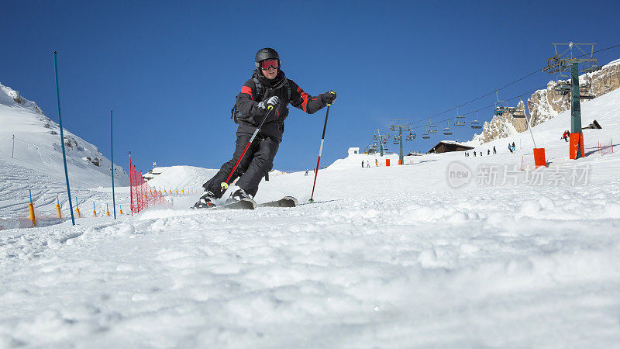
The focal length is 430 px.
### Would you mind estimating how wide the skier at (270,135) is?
1.8ft.

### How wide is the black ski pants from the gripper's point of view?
1.5ft.

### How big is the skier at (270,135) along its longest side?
5.5ft.

